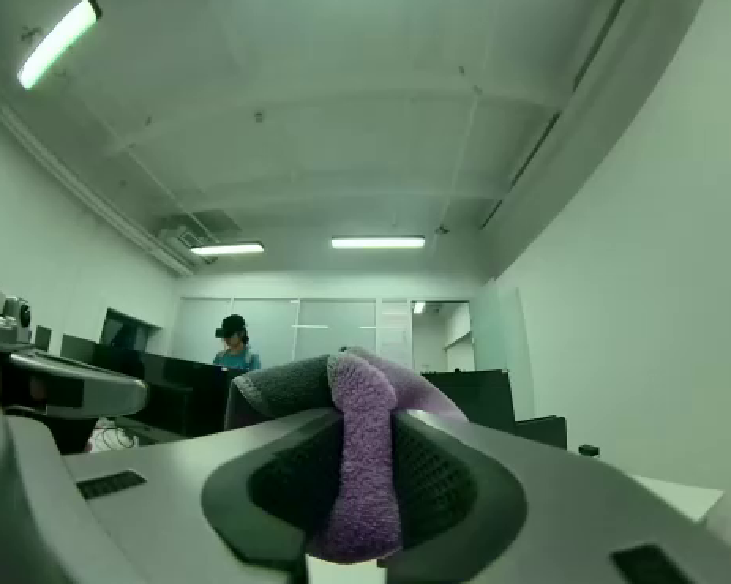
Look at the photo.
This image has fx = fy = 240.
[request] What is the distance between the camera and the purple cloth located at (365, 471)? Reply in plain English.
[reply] Close to 0.09 metres.
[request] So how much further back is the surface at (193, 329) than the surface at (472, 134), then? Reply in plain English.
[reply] Approximately 1.35 metres.
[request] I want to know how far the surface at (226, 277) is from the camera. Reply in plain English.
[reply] Maybe 4.06 metres.
